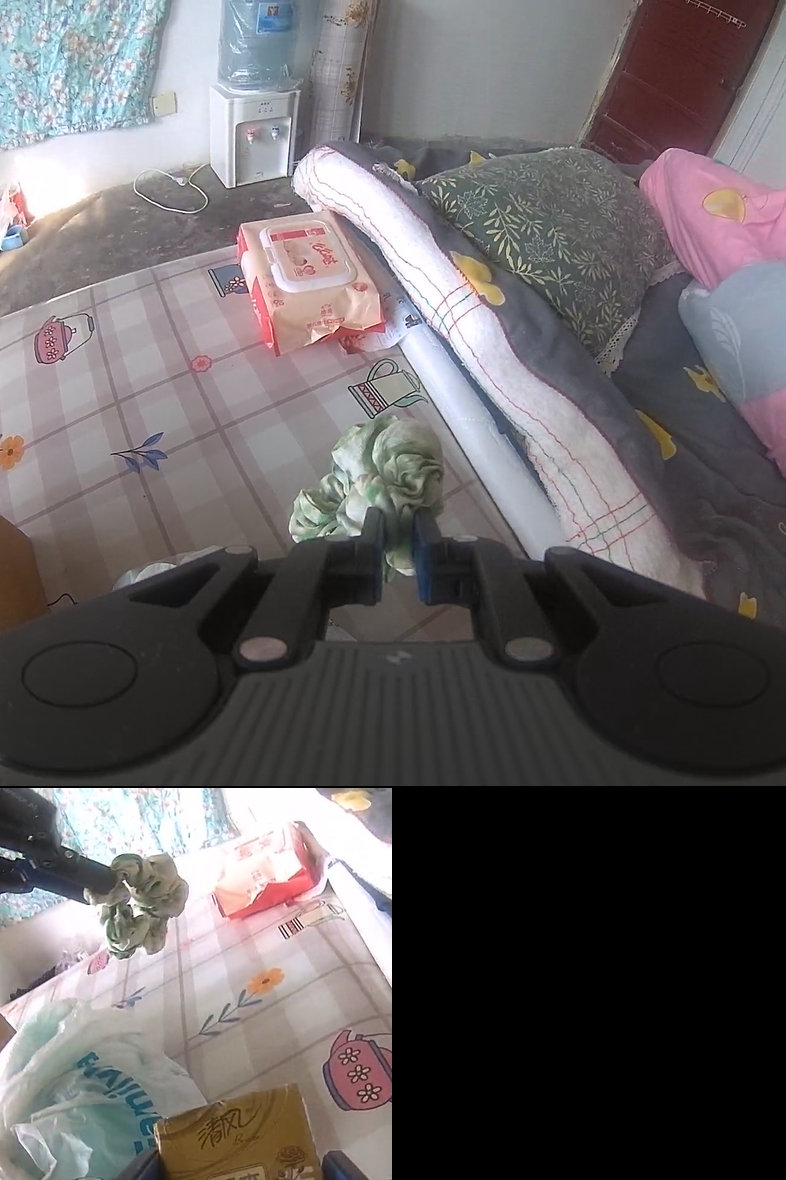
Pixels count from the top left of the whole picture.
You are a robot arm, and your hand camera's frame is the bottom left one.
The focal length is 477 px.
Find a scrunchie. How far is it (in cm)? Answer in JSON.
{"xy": [143, 907], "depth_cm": 30.2}
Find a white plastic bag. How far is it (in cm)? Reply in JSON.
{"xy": [62, 1106], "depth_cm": 26.3}
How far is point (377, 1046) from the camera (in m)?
0.298
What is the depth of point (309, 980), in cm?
38.8
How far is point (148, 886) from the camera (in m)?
0.294
